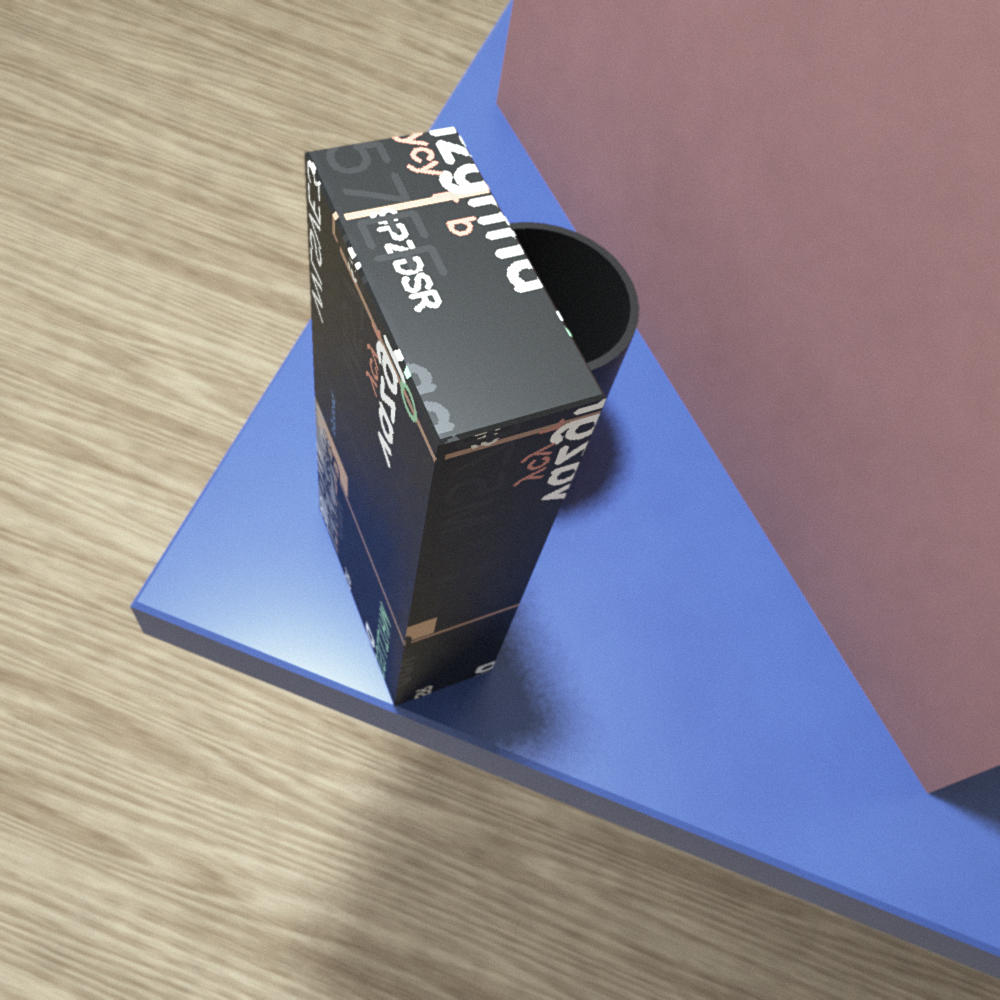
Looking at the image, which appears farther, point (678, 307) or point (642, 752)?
point (678, 307)

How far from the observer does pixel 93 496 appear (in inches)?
53.60

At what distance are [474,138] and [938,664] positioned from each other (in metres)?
0.327

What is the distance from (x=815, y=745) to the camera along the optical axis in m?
0.339

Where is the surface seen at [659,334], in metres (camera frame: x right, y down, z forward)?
(0.070, -0.072, 0.408)

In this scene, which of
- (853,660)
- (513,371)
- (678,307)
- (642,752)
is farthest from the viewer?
(678,307)

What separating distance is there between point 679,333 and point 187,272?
4.519 ft

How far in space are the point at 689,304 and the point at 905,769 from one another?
0.641ft

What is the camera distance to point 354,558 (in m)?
0.310

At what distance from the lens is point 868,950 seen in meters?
1.211

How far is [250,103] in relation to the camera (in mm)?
1812

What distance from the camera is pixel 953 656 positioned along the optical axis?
30.3 centimetres

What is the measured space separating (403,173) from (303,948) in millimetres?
1113

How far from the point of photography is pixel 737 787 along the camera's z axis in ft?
1.072

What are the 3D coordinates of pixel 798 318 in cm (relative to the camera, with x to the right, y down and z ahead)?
(10.3, -6.3, 32.3)

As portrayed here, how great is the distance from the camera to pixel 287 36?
1926 mm

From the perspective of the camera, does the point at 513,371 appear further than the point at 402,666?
No

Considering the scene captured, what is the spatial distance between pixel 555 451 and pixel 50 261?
5.260 feet

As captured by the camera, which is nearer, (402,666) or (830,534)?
(402,666)

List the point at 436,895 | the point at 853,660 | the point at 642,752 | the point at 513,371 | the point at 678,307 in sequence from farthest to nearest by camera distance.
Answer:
1. the point at 436,895
2. the point at 678,307
3. the point at 853,660
4. the point at 642,752
5. the point at 513,371

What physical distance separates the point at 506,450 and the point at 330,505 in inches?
5.85

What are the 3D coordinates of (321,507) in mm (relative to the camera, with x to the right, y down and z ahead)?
(-67, 3, 348)

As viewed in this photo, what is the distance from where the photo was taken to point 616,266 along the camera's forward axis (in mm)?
322
